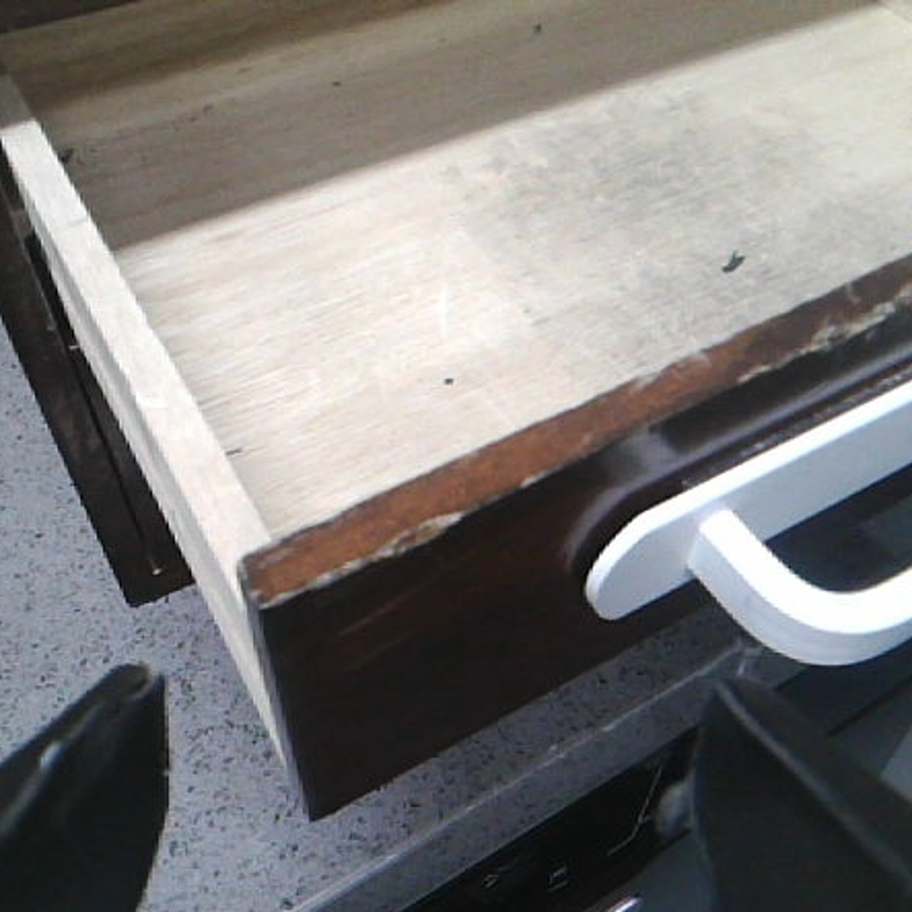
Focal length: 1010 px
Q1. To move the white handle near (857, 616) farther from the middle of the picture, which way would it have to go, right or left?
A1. right

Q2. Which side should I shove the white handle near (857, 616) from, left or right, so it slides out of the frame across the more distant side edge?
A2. right

